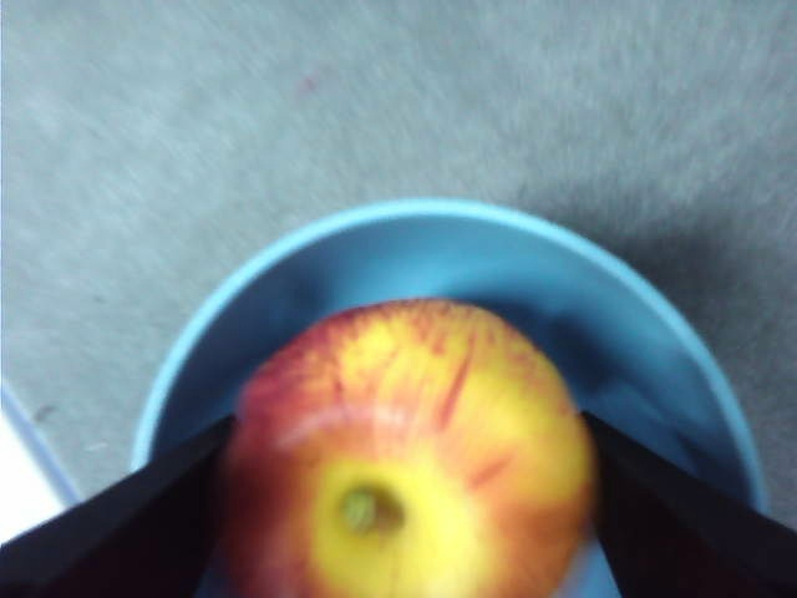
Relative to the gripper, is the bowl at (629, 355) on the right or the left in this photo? Right.
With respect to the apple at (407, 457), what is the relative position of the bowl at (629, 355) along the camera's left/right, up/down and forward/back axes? Right 0.046 m, then up 0.012 m, then forward 0.031 m.
